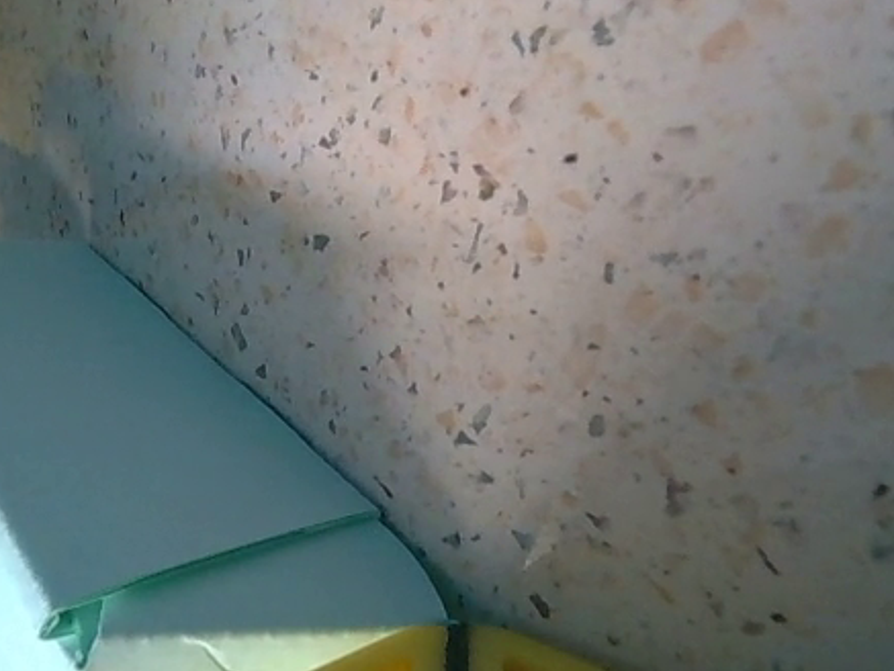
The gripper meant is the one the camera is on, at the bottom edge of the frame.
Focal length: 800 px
**Report the horizontal and vertical correction that brings the gripper in line with the box seen at 58,406. Answer in meters.**
Left by 0.055 metres; up by 0.020 metres.

**How deep is the box seen at 58,406 relative to the fingertips, in the gripper's pointing direction? Answer in meters.**
0.027 metres.

